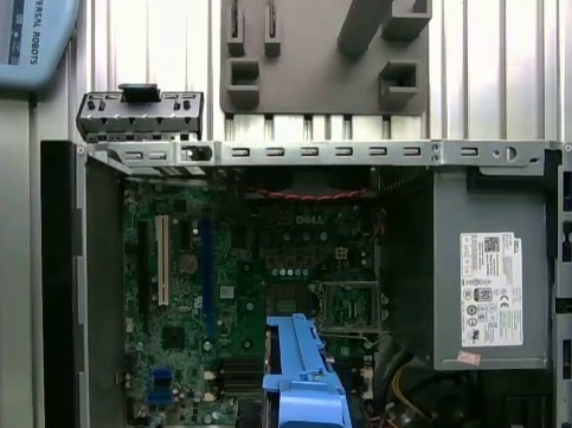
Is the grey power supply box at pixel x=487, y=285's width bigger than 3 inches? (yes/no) Yes
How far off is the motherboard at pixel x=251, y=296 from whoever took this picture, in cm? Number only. 46
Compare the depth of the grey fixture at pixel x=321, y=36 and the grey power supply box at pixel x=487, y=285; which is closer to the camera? grey power supply box
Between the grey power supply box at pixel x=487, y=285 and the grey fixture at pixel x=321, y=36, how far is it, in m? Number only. 0.29
